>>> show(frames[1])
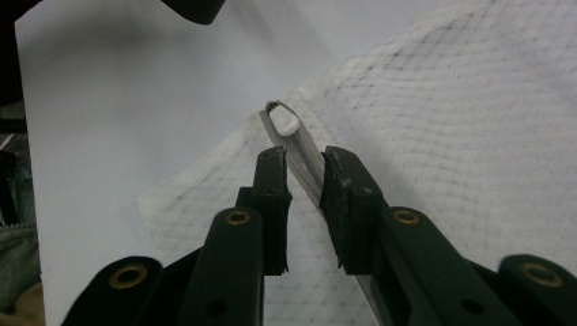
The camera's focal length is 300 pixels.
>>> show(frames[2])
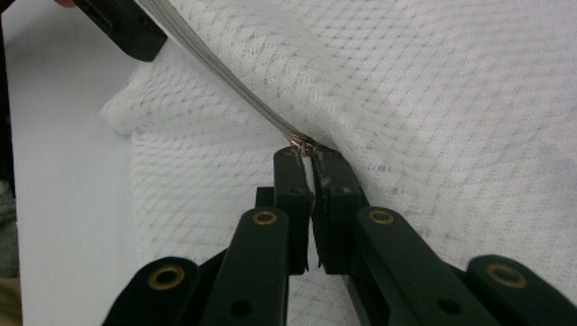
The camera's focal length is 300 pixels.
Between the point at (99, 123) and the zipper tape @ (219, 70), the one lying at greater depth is the point at (99, 123).
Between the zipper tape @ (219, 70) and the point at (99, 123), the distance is 12.1 cm.
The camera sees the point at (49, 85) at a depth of 21.6 cm.
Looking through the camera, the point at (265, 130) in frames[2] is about 12.5 cm away.
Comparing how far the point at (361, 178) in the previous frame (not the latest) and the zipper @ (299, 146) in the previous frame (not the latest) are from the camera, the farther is the zipper @ (299, 146) in the previous frame (not the latest).
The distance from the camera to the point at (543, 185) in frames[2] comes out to 10.2 cm.
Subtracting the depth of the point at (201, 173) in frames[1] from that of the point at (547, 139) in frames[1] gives -3.4 cm.
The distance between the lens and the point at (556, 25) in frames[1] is 13.5 cm.
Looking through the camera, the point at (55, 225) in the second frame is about 16.7 cm away.
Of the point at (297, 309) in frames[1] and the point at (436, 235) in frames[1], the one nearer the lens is the point at (436, 235) in frames[1].
